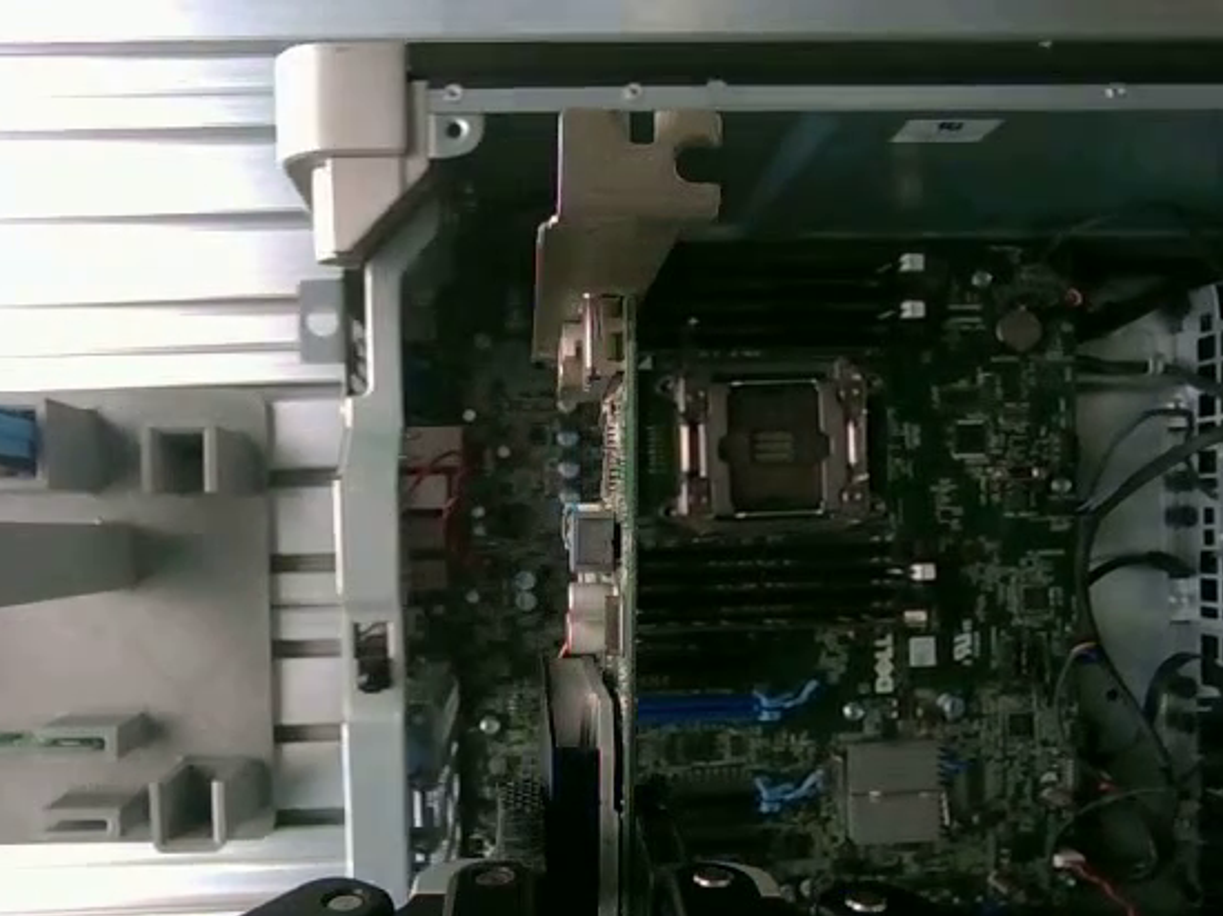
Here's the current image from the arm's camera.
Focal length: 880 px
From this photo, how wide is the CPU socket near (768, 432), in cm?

8.5 cm.

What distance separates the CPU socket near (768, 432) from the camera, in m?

0.392 m.

